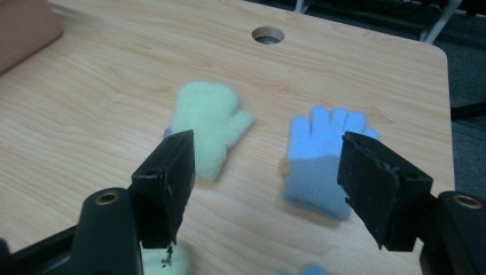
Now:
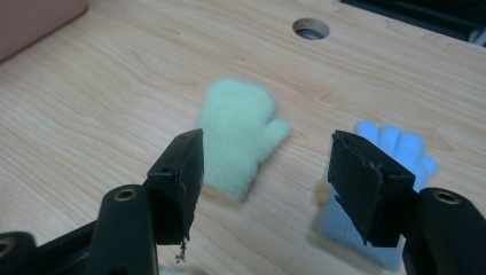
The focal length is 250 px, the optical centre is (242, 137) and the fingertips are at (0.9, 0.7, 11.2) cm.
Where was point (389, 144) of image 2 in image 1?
[338, 123]
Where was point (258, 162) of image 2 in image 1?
[227, 146]
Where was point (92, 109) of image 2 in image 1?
[74, 119]
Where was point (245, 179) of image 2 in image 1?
[217, 161]
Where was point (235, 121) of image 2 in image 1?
[205, 115]
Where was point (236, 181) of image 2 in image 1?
[209, 163]
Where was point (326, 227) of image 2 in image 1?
[287, 191]
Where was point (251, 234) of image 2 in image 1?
[226, 207]
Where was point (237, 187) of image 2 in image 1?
[210, 168]
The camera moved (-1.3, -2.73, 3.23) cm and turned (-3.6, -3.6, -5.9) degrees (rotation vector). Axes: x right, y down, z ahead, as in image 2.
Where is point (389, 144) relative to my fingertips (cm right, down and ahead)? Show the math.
Match in image 1: (338, 123)
Lens distortion: small
With the camera's turn undone = (338, 123) rotated by (3.6, 3.6, 5.9) degrees = (359, 118)
Disparity in x = 359 - 389 = -30 px
Pixels from centre = 359 - 242 = 117 px
Depth = (focal length * move right - pixels from centre * move ahead) / disparity = (250 * (-1.3) - 117 * 3.23) / (-30) = (-325 - 377.91) / (-30) = -702.91 / (-30) = 23.4 cm
Right of the camera = (x - centre x) * depth / focal length = (389 - 242) * 23.4 / 250 = 13.8 cm
Down from the camera = (y - centre y) * depth / focal length = (144 - 137) * 23.4 / 250 = 0.7 cm
Offset = (right, down, depth) - fingertips = (13.8, 0.7, 23.4) - (0.9, 0.7, 11.2) = (12.9, 0.0, 12.2) cm
Would closing now pinch that exact spot? no
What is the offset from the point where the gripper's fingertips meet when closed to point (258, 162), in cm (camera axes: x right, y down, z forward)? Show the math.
Match in image 1: (227, 146)
Lens distortion: small
With the camera's turn undone = (227, 146) rotated by (3.6, 3.6, 5.9) degrees = (243, 130)
Disparity in y = 130 - 162 = -32 px
Pixels from centre = 130 - 137 = -7 px
Depth = (focal length * move down - pixels from centre * move ahead) / disparity = (250 * (-2.73) - (-7) * 3.23) / (-32) = (-682.5 - (-22.61)) / (-32) = -659.89 / (-32) = 20.6 cm
Right of the camera = (x - centre x) * depth / focal length = (258 - 242) * 20.6 / 250 = 1.3 cm
Down from the camera = (y - centre y) * depth / focal length = (162 - 137) * 20.6 / 250 = 2.1 cm
Offset = (right, down, depth) - fingertips = (1.3, 2.1, 20.6) - (0.9, 0.7, 11.2) = (0.4, 1.4, 9.4) cm
Would closing now pinch that exact spot? no
